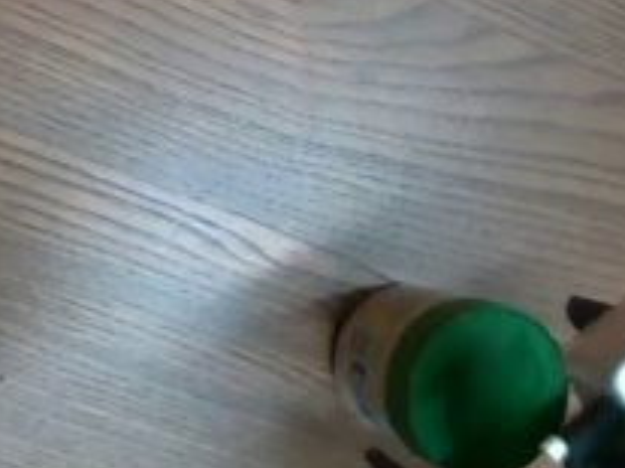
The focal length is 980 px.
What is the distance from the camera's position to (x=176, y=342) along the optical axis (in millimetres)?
418

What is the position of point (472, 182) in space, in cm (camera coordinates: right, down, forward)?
(7.2, -2.3, 45.8)

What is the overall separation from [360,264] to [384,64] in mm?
89

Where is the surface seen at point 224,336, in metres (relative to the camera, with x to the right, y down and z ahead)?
(-0.039, 0.045, 0.425)

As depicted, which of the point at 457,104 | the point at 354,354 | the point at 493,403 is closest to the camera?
the point at 493,403

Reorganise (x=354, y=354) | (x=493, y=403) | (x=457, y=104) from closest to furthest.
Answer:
(x=493, y=403) → (x=354, y=354) → (x=457, y=104)

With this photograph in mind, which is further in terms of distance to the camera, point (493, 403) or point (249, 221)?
point (249, 221)

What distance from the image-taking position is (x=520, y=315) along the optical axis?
1.232ft

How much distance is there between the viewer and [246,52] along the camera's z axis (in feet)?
1.389

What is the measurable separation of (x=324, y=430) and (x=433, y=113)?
0.494 ft

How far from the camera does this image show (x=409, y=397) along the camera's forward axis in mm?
370

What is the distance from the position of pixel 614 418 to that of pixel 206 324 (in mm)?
208

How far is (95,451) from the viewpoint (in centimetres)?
40.9

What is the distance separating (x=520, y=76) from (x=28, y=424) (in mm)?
270

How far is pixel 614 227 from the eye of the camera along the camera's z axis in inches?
18.97

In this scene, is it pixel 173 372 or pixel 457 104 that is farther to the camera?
pixel 457 104

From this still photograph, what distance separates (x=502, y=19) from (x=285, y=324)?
0.563 feet

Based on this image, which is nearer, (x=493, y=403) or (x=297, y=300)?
(x=493, y=403)

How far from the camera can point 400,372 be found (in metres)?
0.377

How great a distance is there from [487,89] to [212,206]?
139 mm

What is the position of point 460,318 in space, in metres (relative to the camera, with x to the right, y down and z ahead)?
(0.054, 0.032, 0.373)

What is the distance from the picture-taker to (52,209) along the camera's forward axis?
1.313ft

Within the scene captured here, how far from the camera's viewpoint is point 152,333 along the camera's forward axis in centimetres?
41.5
